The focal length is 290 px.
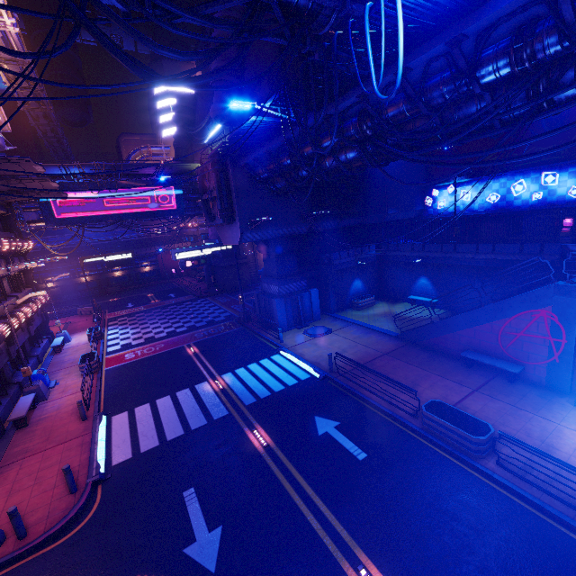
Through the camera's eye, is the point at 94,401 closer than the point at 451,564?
No

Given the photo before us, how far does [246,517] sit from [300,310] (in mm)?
15127

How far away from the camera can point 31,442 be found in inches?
514

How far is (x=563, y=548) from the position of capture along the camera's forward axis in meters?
7.02

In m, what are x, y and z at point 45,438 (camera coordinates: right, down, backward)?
(-11.11, 6.90, -13.19)

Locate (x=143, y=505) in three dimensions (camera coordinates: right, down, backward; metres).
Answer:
(-4.77, 7.18, -9.51)

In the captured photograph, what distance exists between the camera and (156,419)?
547 inches

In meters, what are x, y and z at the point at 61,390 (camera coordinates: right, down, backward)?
(-13.79, 6.22, -17.55)

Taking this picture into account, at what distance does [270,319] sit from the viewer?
23375 millimetres

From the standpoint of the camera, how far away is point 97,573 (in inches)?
303

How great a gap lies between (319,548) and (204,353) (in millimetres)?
15024

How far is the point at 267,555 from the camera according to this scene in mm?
7629

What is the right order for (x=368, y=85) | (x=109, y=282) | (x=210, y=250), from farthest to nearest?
1. (x=109, y=282)
2. (x=210, y=250)
3. (x=368, y=85)

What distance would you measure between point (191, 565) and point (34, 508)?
626 cm

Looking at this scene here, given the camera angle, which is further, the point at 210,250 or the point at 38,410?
the point at 210,250

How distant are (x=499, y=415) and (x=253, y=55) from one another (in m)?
28.2

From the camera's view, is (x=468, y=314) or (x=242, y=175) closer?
(x=468, y=314)

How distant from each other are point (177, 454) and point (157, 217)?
1219 inches

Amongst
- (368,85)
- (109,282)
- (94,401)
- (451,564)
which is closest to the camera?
(451,564)

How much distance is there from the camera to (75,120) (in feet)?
191

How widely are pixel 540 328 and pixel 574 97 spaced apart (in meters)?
8.97

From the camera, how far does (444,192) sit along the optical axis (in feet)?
88.8

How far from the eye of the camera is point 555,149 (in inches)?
284
